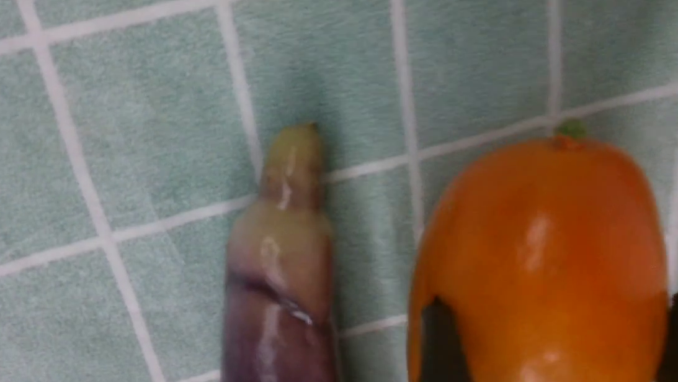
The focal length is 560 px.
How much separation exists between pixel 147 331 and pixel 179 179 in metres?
0.043

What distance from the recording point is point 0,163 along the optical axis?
12.9cm

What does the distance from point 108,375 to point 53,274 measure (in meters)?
0.032

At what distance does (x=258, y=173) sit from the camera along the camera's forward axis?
0.473 feet

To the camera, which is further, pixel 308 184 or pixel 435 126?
pixel 435 126

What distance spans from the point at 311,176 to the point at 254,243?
0.020 meters

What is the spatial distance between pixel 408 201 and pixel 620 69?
0.069 metres

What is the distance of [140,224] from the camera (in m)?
0.141

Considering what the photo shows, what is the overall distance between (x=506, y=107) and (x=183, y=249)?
0.309 ft

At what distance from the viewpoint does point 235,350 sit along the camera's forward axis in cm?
13.0

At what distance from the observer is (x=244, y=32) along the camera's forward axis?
133 mm

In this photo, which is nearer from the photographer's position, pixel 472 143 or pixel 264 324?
pixel 264 324

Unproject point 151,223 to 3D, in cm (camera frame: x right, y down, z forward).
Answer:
(-4.7, 0.8, 14.1)

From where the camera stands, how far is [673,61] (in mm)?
161

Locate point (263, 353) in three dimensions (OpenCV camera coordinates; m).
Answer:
(-0.017, 0.036, 0.125)

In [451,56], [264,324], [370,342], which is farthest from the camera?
[370,342]

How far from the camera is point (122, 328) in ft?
0.485

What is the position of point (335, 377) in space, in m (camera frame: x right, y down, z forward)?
(-0.001, 0.043, 0.129)

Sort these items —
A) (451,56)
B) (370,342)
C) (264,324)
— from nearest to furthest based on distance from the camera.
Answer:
(264,324) < (451,56) < (370,342)

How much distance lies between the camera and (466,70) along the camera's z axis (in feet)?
0.487

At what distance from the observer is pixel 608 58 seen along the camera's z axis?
156mm

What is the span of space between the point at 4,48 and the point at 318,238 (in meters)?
0.079

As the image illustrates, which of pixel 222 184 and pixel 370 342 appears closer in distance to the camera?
pixel 222 184
